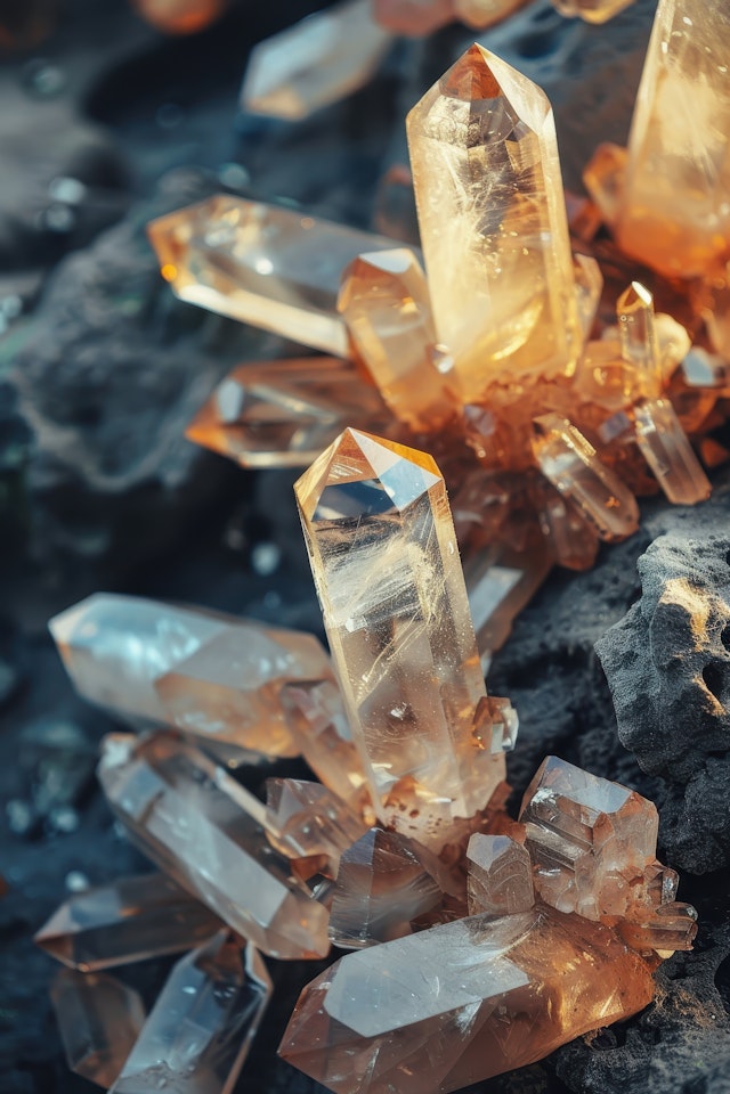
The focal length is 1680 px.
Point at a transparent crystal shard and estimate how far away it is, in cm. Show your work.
Location: (398, 631)
Edges: (354, 430), (443, 840)
Apparent size = sqrt((443 - 354)^2 + (840 - 430)^2) = 420 px
Physical size ≈ 6.0 cm
Depth = focal length * physical size / apparent size = 1680 * 6.0 / 420 = 24.0 cm
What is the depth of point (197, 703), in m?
0.293
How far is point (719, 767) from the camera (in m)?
0.240
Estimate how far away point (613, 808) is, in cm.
23.9
